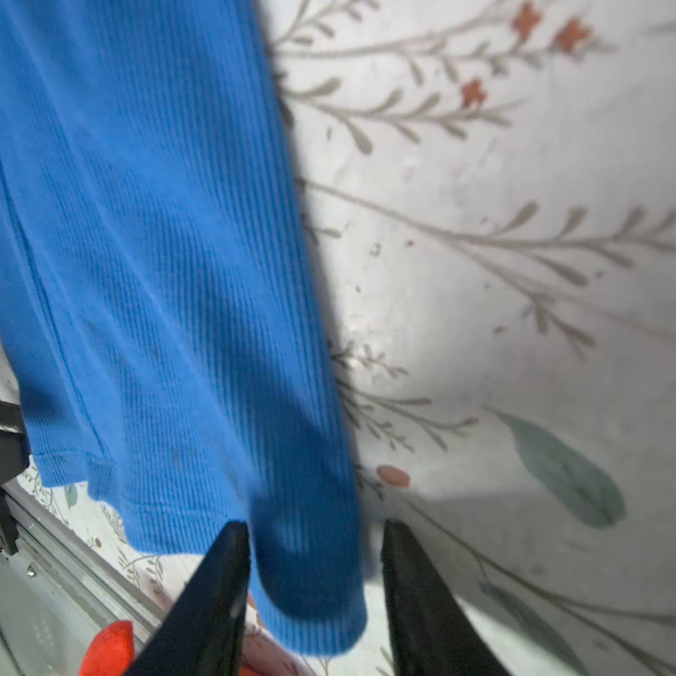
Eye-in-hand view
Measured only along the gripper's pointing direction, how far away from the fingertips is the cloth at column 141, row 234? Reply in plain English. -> Along the gripper's pointing direction, the cloth at column 141, row 234 lies ahead of the fingertips by 0.035 m.
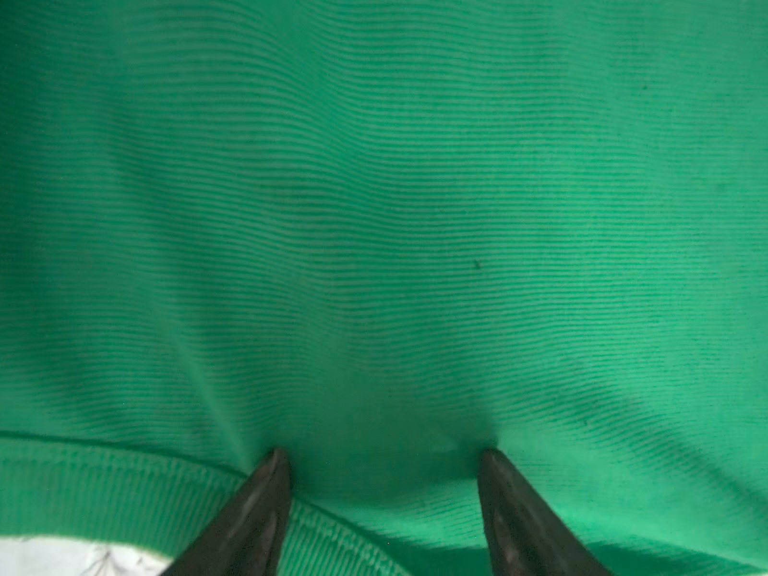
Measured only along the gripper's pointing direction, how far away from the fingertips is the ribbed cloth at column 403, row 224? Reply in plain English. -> Along the gripper's pointing direction, the ribbed cloth at column 403, row 224 lies ahead of the fingertips by 0.019 m.
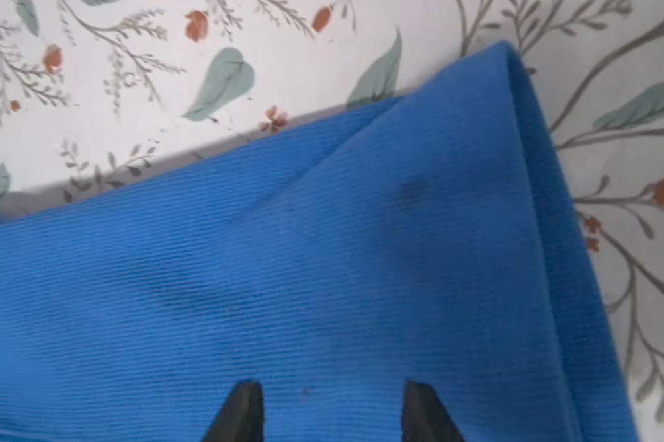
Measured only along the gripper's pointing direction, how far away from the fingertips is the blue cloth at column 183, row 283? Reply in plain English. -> Along the gripper's pointing direction, the blue cloth at column 183, row 283 lies ahead of the fingertips by 0.062 m.
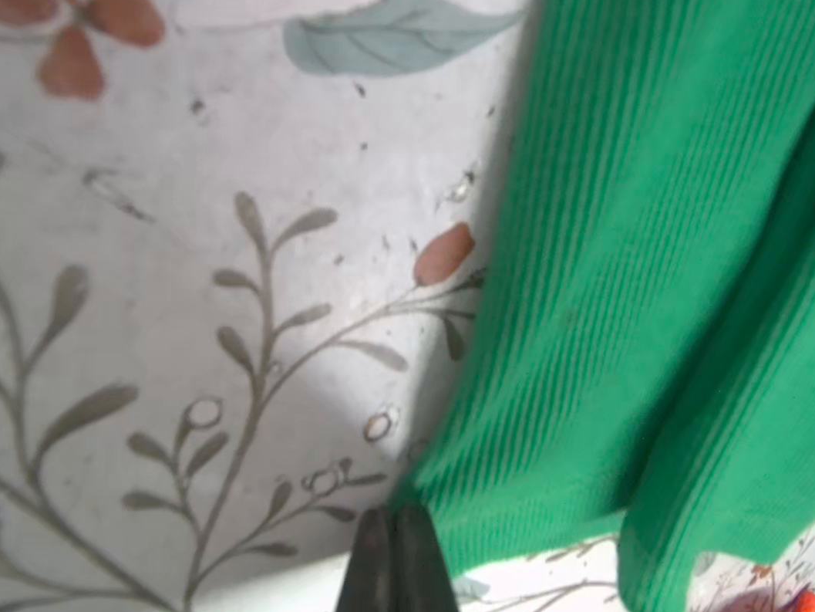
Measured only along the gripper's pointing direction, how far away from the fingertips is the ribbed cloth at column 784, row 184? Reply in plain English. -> Along the gripper's pointing direction, the ribbed cloth at column 784, row 184 lies ahead of the fingertips by 0.024 m.
